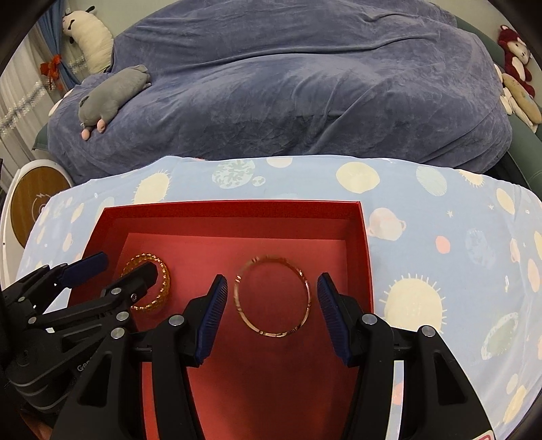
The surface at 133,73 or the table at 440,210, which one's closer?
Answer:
table at 440,210
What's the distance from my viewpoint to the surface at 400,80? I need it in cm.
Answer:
45.9
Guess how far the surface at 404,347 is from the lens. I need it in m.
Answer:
0.061
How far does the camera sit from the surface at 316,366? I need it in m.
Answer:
0.120
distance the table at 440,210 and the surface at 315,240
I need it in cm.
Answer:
14.7
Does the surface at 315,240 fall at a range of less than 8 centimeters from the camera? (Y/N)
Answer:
N
